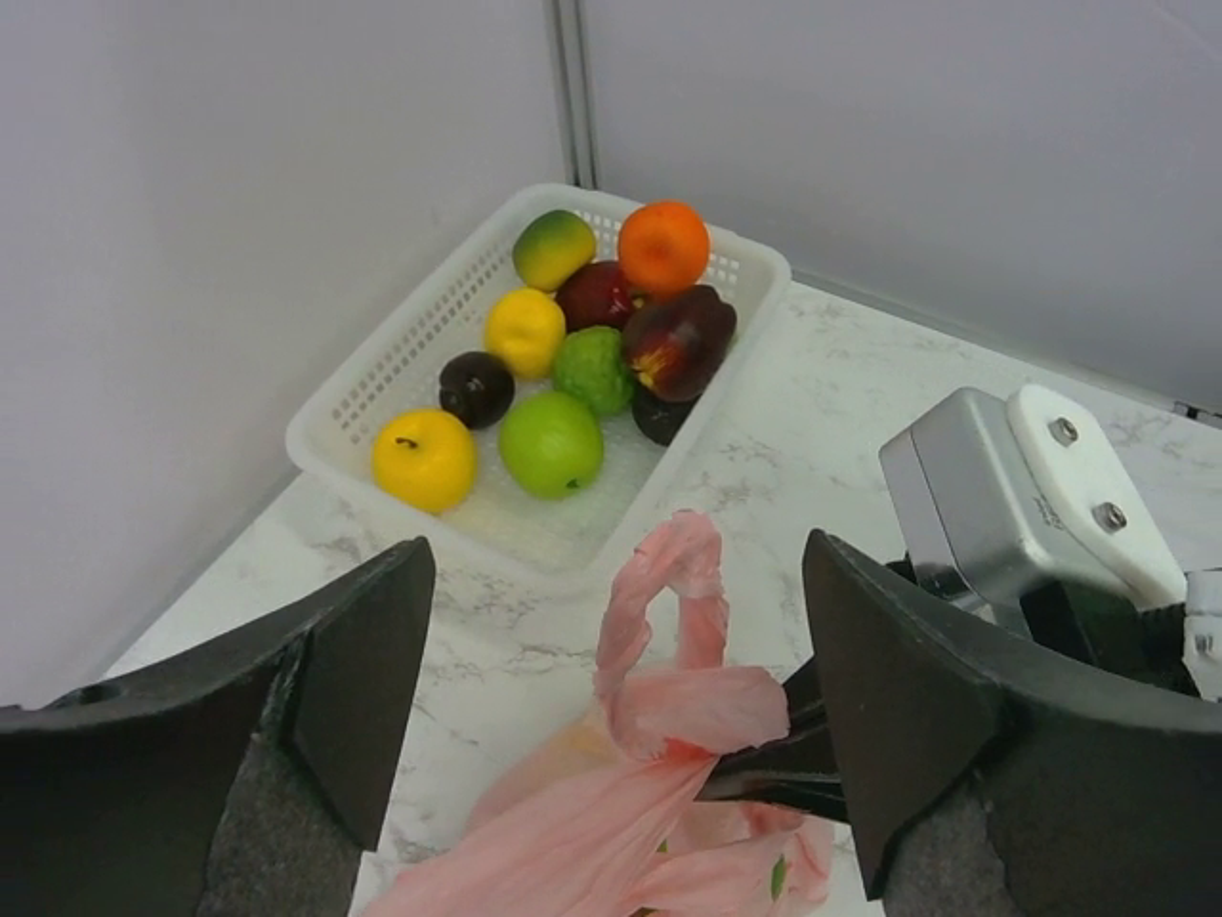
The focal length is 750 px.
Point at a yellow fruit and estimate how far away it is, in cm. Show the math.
Location: (422, 463)
Endpoints: (381, 432), (473, 483)
Apparent span = √((473 − 381)² + (483 − 432)²) = 105 px
Real span ≈ 7.7 cm
Distance = focal length × real span / apparent span = 750 × 7.7 / 105 = 55.0 cm
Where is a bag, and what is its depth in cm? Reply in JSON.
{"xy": [592, 830], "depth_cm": 23.1}
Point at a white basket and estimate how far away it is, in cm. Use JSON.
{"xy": [545, 543], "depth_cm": 58.3}
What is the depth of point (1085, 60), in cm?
53.6
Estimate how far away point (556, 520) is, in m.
0.593
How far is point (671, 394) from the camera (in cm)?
55.0
